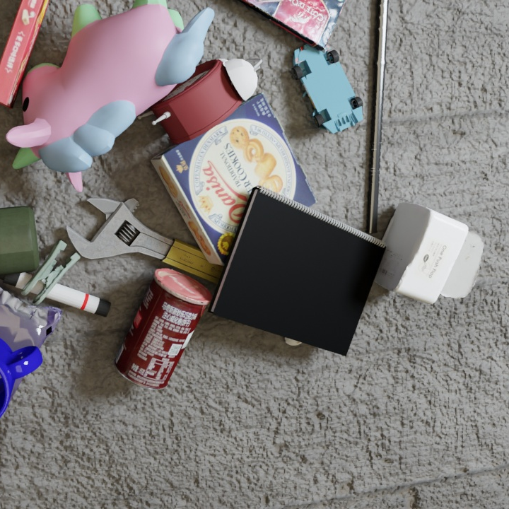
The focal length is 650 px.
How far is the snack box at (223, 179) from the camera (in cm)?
73.8
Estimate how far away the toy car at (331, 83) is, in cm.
75.7
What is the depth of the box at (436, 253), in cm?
79.0
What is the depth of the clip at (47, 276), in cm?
71.8
